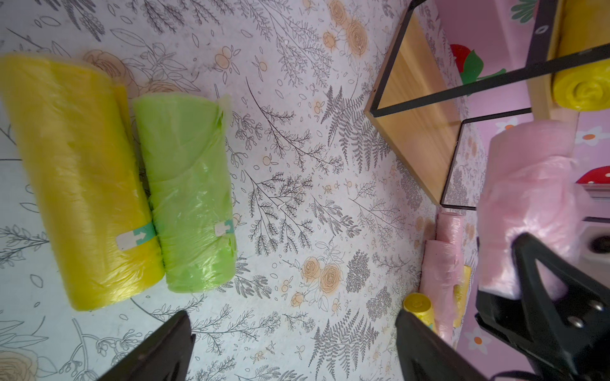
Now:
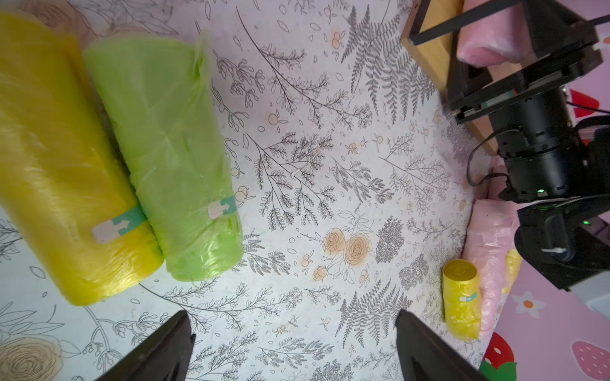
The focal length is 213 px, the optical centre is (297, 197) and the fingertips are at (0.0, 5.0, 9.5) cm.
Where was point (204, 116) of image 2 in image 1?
[220, 155]
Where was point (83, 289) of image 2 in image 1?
[93, 293]
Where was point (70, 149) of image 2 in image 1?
[113, 170]
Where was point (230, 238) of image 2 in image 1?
[229, 255]
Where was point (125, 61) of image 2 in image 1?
[169, 110]
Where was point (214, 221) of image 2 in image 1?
[219, 238]
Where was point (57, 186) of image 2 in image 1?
[95, 198]
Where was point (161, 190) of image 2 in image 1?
[178, 208]
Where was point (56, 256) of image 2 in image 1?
[78, 259]
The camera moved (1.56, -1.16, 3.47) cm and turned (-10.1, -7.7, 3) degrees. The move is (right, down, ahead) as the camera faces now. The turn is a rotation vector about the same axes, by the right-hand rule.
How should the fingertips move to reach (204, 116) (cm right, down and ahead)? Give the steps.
Same point in image 1: (220, 155)
Lens distortion: small
Corrected for the turn = (220, 155) rotated by (10.1, 7.7, -3) degrees = (245, 120)
Shift in x = 245 − 204 = 41 px
Pixels from centre = 245 − 297 = -52 px
Depth = (focal length × move right − pixels from centre × move ahead) / shift = (213 × 1.56 − (-52) × 3.47) / 41 = (332.28 − (-180.44)) / 41 = 512.72 / 41 = 12.5 cm
Right of the camera ≈ -5.5 cm
Down from the camera ≈ -4.4 cm
From the fingertips = (right, down, depth) − fingertips = (-5.5, -4.4, 12.5) − (0.0, 5.0, 9.5) = (-5.5, -9.4, 3.0) cm
Between the fingers? no
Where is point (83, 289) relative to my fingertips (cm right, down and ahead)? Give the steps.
Same point in image 1: (93, 293)
Lens distortion: small
Corrected for the turn = (93, 293) rotated by (10.1, 7.7, -3) degrees = (155, 252)
Shift in x = 155 − 83 = 72 px
Pixels from centre = 155 − 297 = -142 px
Depth = (focal length × move right − pixels from centre × move ahead) / shift = (213 × 1.56 − (-142) × 3.47) / 72 = (332.28 − (-492.74)) / 72 = 825.02 / 72 = 11.5 cm
Right of the camera ≈ -11.6 cm
Down from the camera ≈ 4.6 cm
From the fingertips = (right, down, depth) − fingertips = (-11.6, 4.6, 11.5) − (0.0, 5.0, 9.5) = (-11.6, -0.4, 2.0) cm
Between the fingers? no
